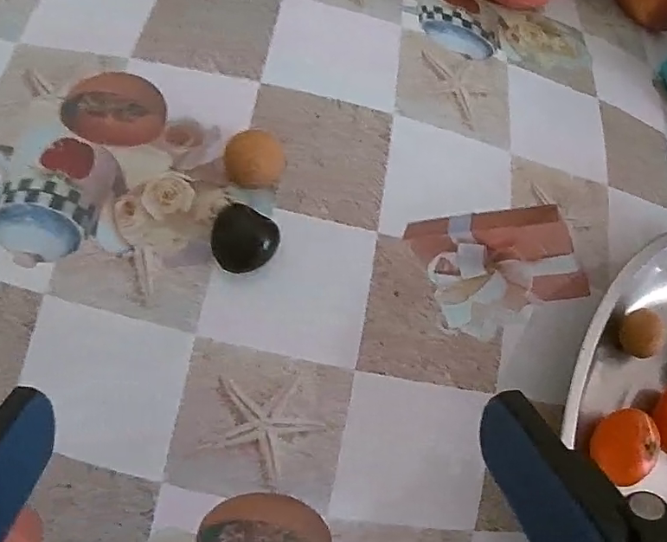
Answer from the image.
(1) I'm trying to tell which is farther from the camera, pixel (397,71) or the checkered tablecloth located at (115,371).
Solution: pixel (397,71)
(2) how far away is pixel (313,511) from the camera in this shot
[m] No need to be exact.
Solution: approx. 0.20 metres
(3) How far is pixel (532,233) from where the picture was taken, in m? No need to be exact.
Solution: approx. 0.26 metres
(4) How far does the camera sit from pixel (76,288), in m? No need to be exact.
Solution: approx. 0.20 metres
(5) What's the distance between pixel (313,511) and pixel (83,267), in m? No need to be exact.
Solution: approx. 0.14 metres
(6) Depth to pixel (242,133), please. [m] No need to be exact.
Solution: approx. 0.22 metres
